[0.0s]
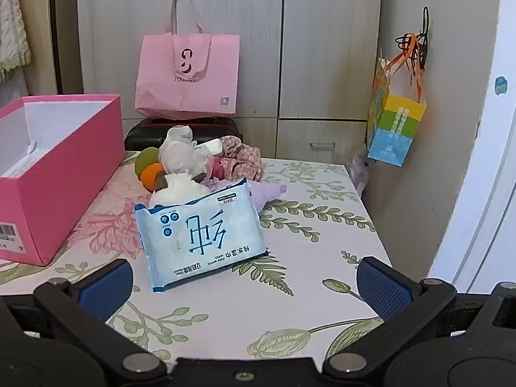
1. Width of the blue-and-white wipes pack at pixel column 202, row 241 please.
Side to side, the width of the blue-and-white wipes pack at pixel column 202, row 241 is about 0.073m.
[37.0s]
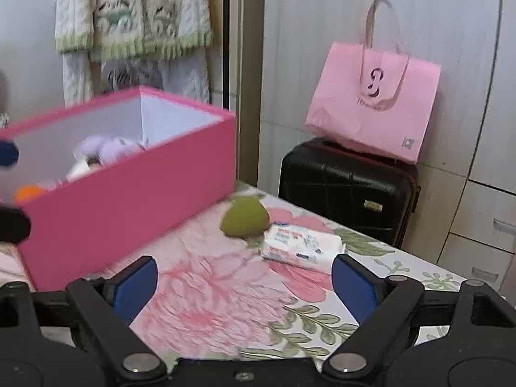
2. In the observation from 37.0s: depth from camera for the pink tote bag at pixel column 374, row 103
The distance from the camera to the pink tote bag at pixel column 374, row 103 comes out to 0.825m.
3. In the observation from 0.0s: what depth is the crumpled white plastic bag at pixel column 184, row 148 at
Looking through the camera, the crumpled white plastic bag at pixel column 184, row 148 is about 0.415m away.
